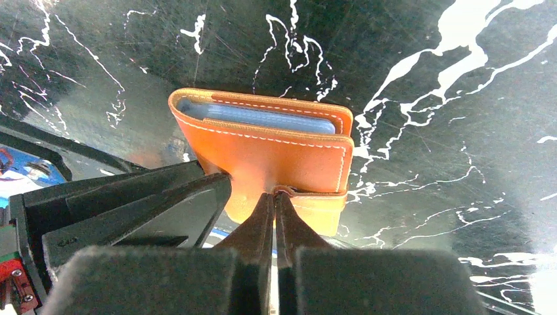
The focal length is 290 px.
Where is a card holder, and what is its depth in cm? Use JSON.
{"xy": [275, 159], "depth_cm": 13.1}
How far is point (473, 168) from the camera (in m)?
0.120
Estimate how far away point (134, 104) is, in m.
0.141
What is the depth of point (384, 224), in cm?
18.5
